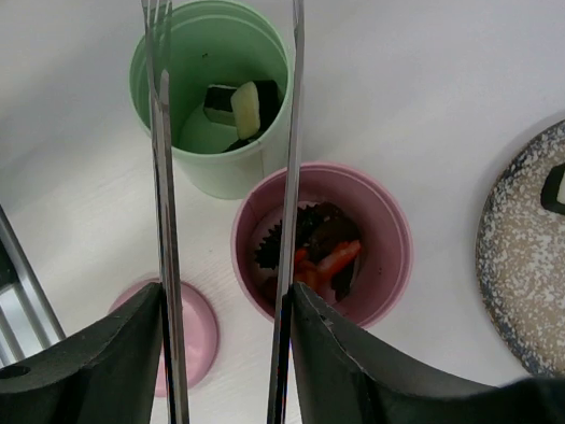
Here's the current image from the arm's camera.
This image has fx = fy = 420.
Q: How far forward must the end effector still travel before its fingertips draw level with the green cup at x=213, y=181?
A: Around 6 inches.
Q: How far forward must the end effector still travel before its fingertips draw level with the roll at x=239, y=104?
A: Around 9 inches.
Q: need to line the fingers up with the green cup at x=213, y=181, which way, left or right?
A: Left.
